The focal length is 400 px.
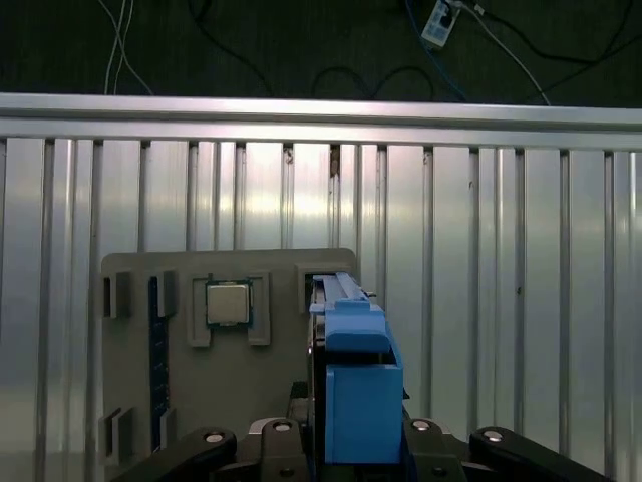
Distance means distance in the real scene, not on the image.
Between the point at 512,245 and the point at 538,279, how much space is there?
1.46 inches

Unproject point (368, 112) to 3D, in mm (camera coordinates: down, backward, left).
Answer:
(-113, -339, -43)

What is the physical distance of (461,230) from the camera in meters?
0.34

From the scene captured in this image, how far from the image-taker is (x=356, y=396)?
10.8 centimetres

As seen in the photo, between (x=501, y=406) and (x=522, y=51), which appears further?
(x=522, y=51)

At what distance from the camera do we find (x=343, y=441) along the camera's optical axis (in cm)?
10.7

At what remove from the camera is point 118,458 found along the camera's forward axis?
0.974ft

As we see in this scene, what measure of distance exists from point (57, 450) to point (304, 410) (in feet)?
1.01

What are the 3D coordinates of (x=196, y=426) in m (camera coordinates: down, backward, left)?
(0.147, -0.321, 0.099)

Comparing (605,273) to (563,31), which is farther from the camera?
(563,31)

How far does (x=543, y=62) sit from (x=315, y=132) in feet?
3.97

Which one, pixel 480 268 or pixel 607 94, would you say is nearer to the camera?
pixel 480 268

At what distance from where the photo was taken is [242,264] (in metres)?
0.32

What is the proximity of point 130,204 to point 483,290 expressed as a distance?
30.8 cm

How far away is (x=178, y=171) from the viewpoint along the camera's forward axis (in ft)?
1.10

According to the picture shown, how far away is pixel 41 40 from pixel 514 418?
1.51m

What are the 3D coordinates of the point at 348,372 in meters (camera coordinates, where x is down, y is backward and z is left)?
(0.034, -0.108, -0.008)

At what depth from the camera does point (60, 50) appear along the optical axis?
46.31 inches

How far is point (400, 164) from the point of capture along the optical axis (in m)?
0.34

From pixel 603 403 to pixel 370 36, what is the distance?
1.15 metres

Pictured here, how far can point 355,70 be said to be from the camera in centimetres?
118.8
